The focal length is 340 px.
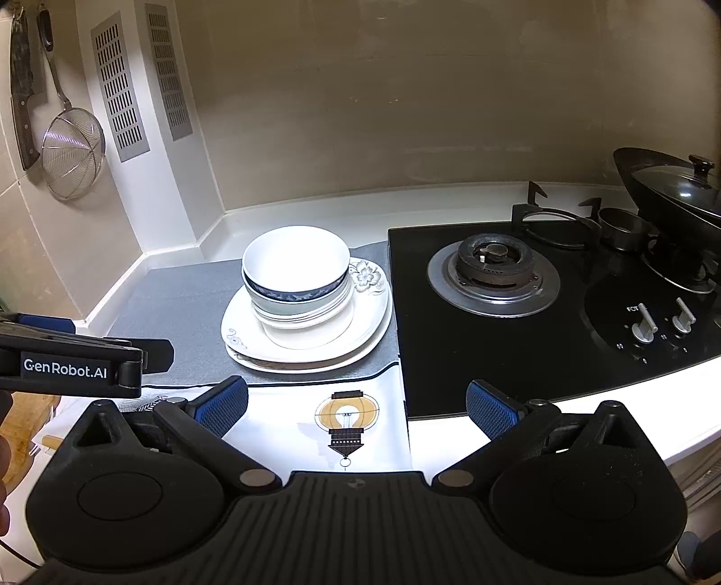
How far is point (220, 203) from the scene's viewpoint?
69.9 cm

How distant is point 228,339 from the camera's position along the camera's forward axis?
37.5 centimetres

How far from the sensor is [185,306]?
0.517m

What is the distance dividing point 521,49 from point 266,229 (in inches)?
26.86

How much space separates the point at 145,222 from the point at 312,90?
0.422 metres

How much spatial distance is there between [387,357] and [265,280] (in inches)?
6.28

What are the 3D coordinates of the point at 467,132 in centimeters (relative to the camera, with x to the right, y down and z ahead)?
(22.0, -34.2, 60.4)

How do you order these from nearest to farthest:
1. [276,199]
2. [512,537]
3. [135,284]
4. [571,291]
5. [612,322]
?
[512,537], [612,322], [571,291], [135,284], [276,199]

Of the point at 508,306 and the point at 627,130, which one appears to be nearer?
the point at 508,306

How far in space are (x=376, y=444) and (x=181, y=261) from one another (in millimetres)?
539

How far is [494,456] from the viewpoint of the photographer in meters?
0.064

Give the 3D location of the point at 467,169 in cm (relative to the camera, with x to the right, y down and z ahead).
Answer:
(22.8, -27.7, 65.4)

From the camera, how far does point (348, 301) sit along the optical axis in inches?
14.57

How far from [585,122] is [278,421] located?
0.825 m

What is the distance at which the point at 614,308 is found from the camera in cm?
39.1

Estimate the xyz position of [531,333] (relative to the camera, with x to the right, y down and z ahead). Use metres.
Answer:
(0.216, 0.043, 0.385)

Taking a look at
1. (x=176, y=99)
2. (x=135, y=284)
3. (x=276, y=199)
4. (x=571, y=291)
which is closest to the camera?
(x=571, y=291)

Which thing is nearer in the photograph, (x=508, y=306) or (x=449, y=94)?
(x=508, y=306)

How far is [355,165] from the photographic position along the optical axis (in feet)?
2.160

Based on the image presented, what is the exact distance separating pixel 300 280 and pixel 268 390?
135mm

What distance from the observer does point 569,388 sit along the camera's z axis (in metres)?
0.312

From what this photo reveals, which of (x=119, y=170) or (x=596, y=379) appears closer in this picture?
(x=596, y=379)

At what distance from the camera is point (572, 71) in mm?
485
